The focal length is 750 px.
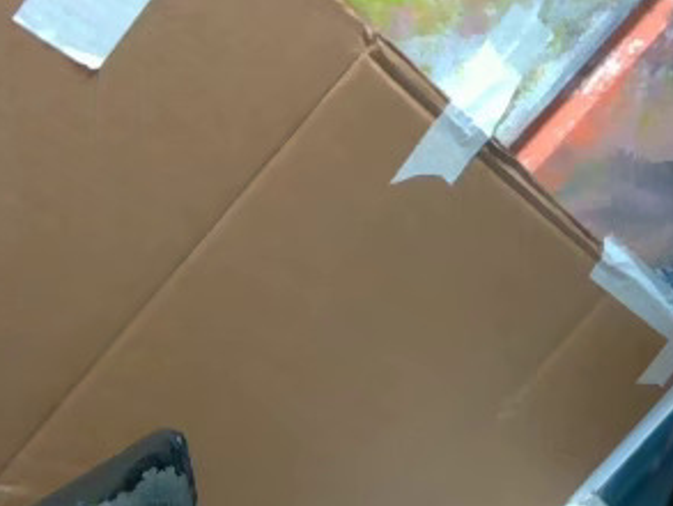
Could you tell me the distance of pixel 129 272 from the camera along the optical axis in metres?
0.520

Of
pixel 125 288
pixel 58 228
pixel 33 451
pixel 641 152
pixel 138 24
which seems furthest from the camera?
pixel 641 152

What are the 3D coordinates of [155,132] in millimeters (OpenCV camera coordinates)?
(-107, -74, 473)

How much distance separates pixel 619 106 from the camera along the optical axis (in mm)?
598

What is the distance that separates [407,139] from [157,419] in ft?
0.918

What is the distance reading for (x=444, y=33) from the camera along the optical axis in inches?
20.01

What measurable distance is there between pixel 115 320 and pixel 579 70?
1.272 ft

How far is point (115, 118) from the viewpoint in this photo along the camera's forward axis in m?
0.461

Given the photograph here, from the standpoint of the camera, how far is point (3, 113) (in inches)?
17.28

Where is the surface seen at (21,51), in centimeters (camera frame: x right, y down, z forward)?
(-16.5, -10.8, 42.5)

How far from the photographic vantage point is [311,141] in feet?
1.682

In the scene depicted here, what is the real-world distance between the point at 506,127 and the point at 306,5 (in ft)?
0.629

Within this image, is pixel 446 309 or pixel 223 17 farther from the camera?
pixel 446 309

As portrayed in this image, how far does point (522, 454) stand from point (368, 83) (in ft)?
1.557

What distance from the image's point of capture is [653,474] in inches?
35.84

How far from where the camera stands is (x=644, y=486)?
909 mm

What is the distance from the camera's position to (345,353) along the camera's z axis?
2.054ft

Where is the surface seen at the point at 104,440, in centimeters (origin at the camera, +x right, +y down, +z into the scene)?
(-16.4, 13.5, 58.7)

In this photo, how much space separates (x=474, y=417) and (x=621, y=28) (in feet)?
1.284

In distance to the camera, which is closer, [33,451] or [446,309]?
[33,451]

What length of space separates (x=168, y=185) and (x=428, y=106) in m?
0.183

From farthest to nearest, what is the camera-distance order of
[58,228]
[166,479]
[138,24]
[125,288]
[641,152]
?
[641,152], [125,288], [58,228], [138,24], [166,479]

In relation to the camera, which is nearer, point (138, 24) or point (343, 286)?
point (138, 24)
